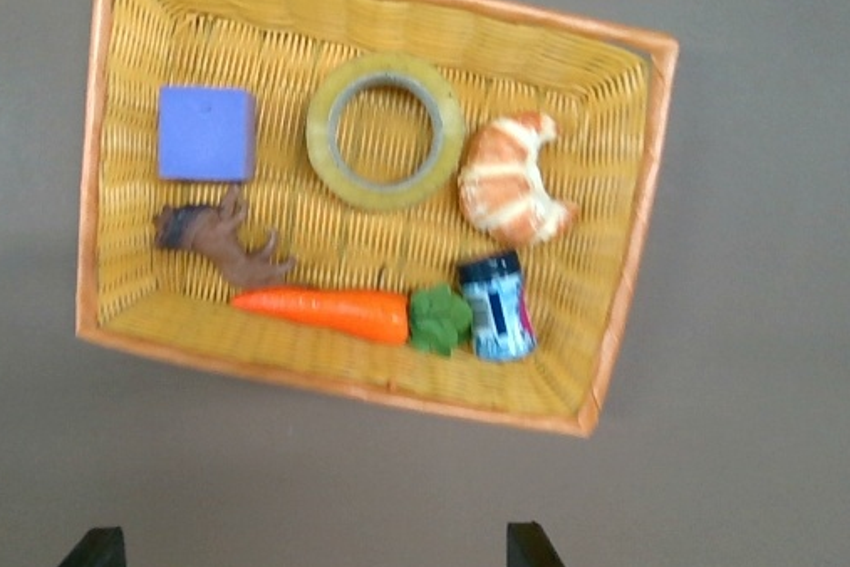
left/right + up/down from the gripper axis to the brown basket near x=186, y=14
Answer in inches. left by 4.5in / up by 9.1in
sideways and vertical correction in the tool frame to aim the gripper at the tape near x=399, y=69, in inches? right by 1.6in / up by 7.2in
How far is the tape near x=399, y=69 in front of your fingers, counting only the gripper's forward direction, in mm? 311mm
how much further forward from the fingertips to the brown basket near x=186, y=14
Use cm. 34.2cm
